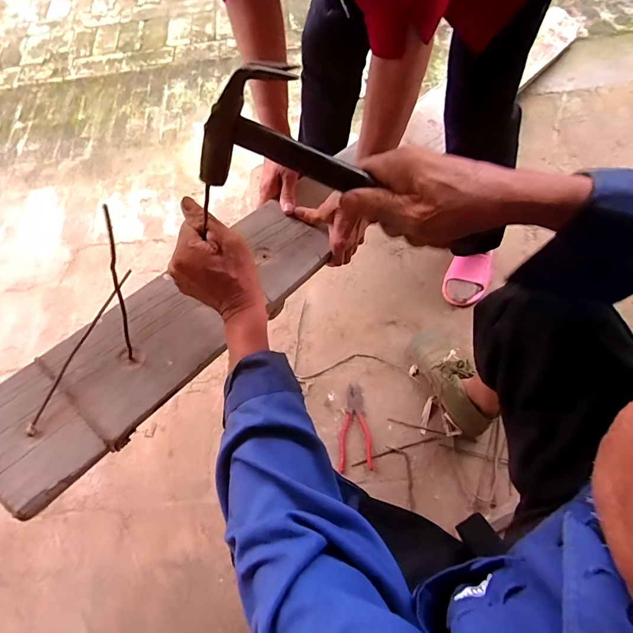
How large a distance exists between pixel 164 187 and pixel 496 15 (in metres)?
0.922

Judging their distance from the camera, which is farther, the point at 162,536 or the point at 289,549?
the point at 162,536

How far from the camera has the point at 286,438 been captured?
1.152ft

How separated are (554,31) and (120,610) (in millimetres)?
1990

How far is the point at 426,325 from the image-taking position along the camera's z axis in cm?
92.8

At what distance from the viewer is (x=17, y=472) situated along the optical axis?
14.02 inches

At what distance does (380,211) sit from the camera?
30.6cm

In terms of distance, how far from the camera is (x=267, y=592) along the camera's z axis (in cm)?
27.0

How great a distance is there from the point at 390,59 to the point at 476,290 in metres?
0.649

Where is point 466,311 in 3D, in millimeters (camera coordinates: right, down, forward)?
(360, -12, 921)

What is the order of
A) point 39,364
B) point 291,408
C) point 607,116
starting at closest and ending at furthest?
point 291,408 < point 39,364 < point 607,116

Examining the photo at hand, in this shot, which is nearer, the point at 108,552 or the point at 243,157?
the point at 108,552

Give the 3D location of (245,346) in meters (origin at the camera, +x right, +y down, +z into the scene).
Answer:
(-0.071, 0.030, 0.382)

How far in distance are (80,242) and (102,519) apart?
0.740 meters

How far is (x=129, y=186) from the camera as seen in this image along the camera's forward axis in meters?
1.180

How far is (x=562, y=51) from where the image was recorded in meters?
1.266

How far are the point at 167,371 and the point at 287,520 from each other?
8.65 inches

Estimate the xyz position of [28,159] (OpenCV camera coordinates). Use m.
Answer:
(-0.924, -0.504, 1.233)

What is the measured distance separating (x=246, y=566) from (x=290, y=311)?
0.714m

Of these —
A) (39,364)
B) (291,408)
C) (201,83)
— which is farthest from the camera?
(201,83)

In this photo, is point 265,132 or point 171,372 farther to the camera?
point 171,372

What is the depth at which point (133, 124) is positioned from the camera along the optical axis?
125.6 centimetres

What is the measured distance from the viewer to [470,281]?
0.935 m
